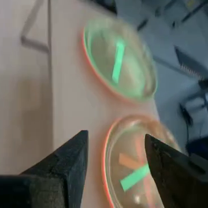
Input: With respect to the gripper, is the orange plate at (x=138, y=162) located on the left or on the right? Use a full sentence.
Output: The side of the gripper that the orange plate at (x=138, y=162) is on is the right.
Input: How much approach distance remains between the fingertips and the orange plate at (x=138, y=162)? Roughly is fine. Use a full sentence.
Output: The forward offset of the orange plate at (x=138, y=162) from the gripper's fingertips along the gripper's pointing direction is 0.10 metres.
